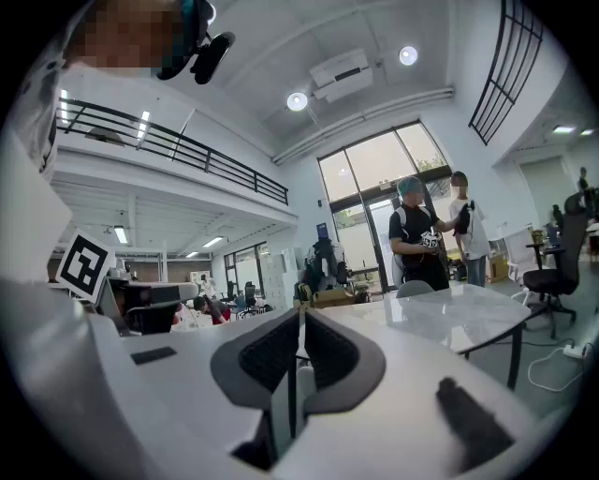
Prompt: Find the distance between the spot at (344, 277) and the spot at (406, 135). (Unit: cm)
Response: 478.4 cm.

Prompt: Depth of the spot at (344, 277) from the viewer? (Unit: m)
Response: 3.321 m.

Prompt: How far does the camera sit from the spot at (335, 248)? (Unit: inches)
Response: 142.8 in.

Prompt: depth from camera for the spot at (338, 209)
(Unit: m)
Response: 4.197 m.

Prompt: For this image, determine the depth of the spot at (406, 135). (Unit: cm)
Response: 322.5 cm.

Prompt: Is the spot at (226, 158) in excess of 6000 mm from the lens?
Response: No.

